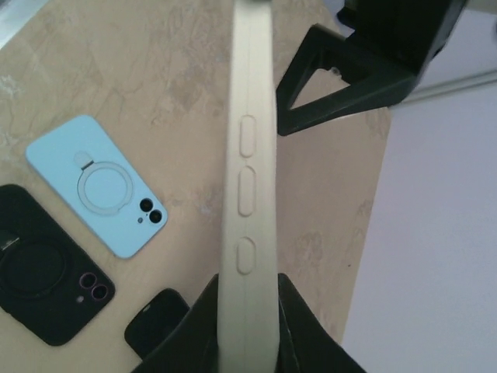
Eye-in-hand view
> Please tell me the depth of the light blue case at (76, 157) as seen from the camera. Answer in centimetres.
Approx. 30.3 cm.
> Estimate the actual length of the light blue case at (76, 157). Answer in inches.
Approx. 5.9 in.
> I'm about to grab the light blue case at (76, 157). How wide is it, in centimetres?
Approx. 7.4 cm.
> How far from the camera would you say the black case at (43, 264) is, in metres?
Approx. 0.282 m.
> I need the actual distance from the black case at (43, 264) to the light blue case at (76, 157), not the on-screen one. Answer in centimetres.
Approx. 10.6 cm.
